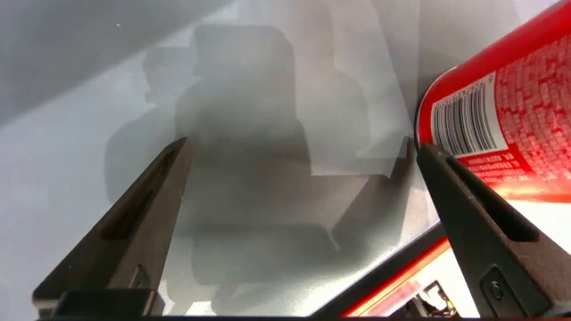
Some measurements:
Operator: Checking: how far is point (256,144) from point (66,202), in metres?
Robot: Just about 0.085 metres.
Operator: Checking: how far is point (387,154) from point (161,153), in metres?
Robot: Just about 0.098 metres.
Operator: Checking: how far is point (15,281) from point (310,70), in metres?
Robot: Just about 0.155 metres.
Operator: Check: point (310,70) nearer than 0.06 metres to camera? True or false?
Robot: false
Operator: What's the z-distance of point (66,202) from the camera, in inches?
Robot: It's 4.9 inches away.
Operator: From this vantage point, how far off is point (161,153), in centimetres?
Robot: It's about 11.2 centimetres away.
